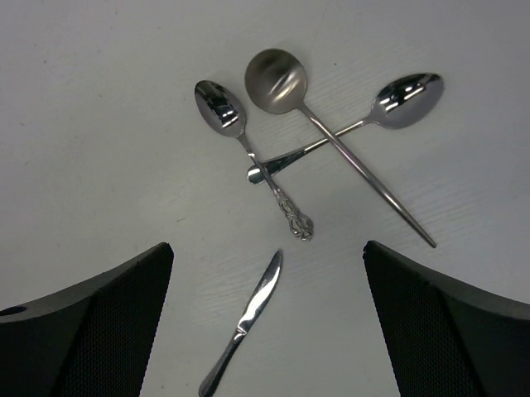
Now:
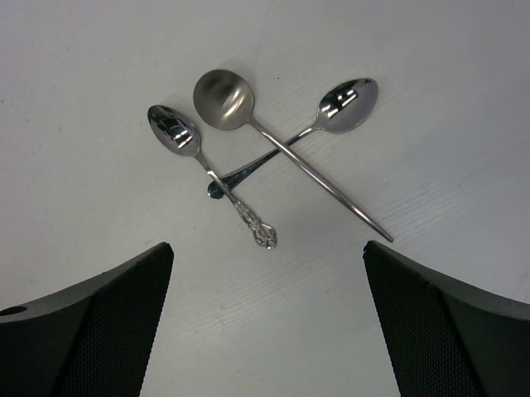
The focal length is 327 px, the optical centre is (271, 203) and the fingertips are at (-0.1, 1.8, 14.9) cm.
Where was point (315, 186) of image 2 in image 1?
[361, 182]
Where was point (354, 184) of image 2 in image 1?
[402, 184]
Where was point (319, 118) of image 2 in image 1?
[374, 111]
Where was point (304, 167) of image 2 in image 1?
[352, 160]
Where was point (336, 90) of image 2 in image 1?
[399, 83]
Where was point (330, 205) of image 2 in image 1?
[374, 203]
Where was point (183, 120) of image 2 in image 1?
[231, 99]
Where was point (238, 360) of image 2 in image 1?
[257, 347]
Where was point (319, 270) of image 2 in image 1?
[353, 267]
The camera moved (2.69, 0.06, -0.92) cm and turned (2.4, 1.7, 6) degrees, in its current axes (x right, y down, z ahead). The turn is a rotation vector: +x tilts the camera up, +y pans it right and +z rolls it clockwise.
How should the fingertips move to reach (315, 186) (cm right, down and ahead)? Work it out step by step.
Same point in image 1: (361, 182)
Lens distortion: small
Without the rotation = (361, 182) rotated by (-2.4, -1.7, -6) degrees = (349, 187)
Shift in x = 349 - 315 = 34 px
Pixels from centre = 349 - 271 = 78 px
Depth = (focal length * move right - pixels from centre * move ahead) / shift = (327 * 2.69 - 78 * (-0.92)) / 34 = (879.63 - (-71.76)) / 34 = 951.39 / 34 = 28.0 cm
Right of the camera = (x - centre x) * depth / focal length = (315 - 271) * 28.0 / 327 = 3.8 cm
Down from the camera = (y - centre y) * depth / focal length = (186 - 203) * 28.0 / 327 = -1.5 cm
From the fingertips = (right, down, depth) - fingertips = (3.8, -1.5, 28.0) - (-0.1, 1.8, 14.9) = (3.9, -3.3, 13.1) cm
Between the fingers? no
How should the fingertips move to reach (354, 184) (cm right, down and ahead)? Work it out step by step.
Same point in image 1: (402, 184)
Lens distortion: small
Without the rotation = (402, 184) rotated by (-2.4, -1.7, -6) degrees = (389, 185)
Shift in x = 389 - 354 = 35 px
Pixels from centre = 389 - 271 = 118 px
Depth = (focal length * move right - pixels from centre * move ahead) / shift = (327 * 2.69 - 118 * (-0.92)) / 35 = (879.63 - (-108.56)) / 35 = 988.19 / 35 = 28.2 cm
Right of the camera = (x - centre x) * depth / focal length = (354 - 271) * 28.2 / 327 = 7.2 cm
Down from the camera = (y - centre y) * depth / focal length = (184 - 203) * 28.2 / 327 = -1.6 cm
From the fingertips = (right, down, depth) - fingertips = (7.2, -1.6, 28.2) - (-0.1, 1.8, 14.9) = (7.3, -3.4, 13.3) cm
Between the fingers? no
